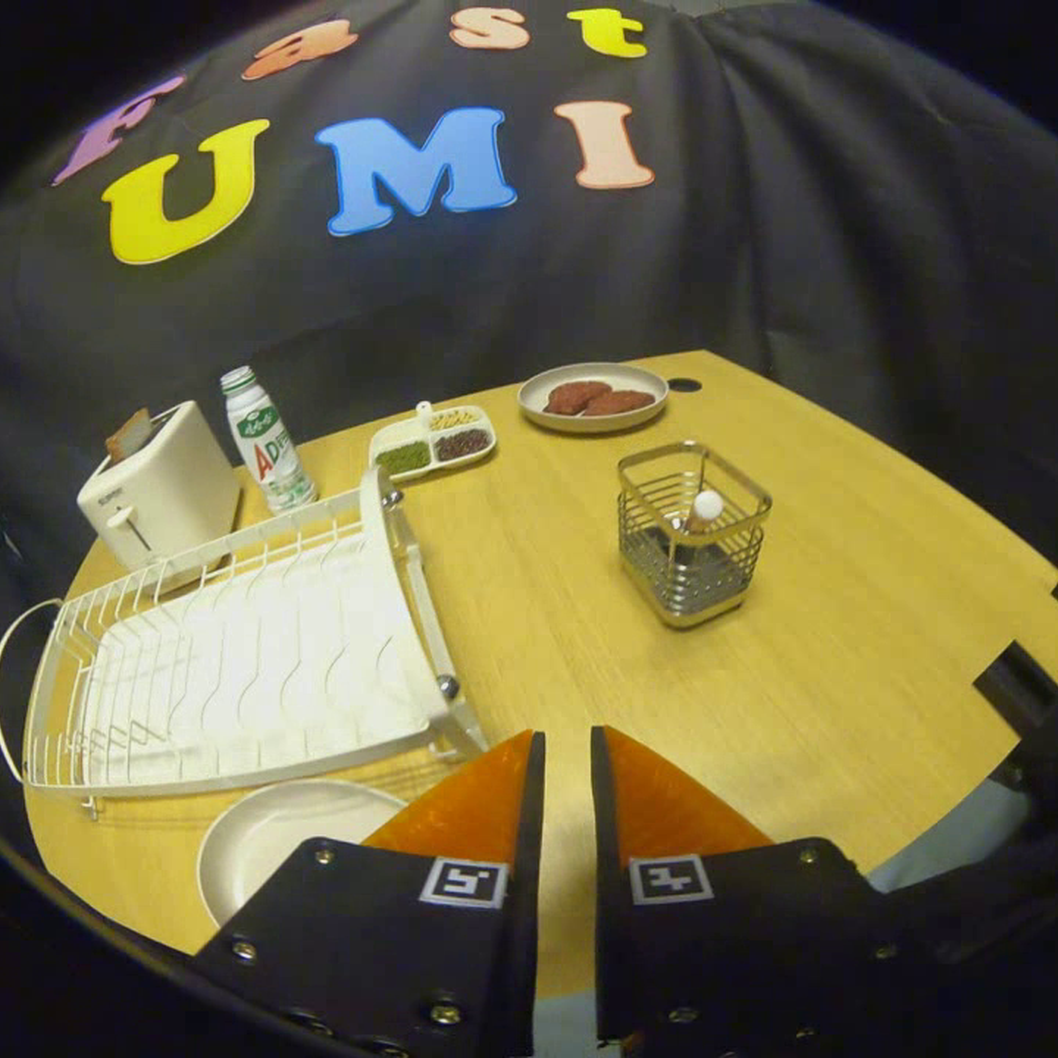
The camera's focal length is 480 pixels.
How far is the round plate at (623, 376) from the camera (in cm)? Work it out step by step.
Physical size ≈ 20.7 cm
Edges: (517, 398), (666, 398)
Size in the image = 666 - 517 = 149 px
Depth = focal length * physical size / size in the image = 480 * 20.7 / 149 = 66.7 cm
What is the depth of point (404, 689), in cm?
29.4
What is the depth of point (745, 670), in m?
0.293
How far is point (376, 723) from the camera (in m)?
0.272
